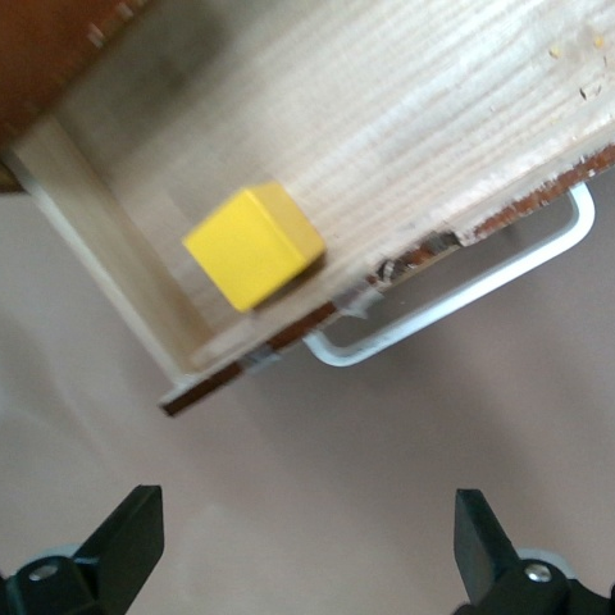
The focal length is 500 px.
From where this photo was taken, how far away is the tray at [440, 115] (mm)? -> 266 mm
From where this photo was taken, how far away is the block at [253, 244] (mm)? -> 256 mm
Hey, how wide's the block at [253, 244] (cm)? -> 7 cm
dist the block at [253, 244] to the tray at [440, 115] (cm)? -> 12 cm
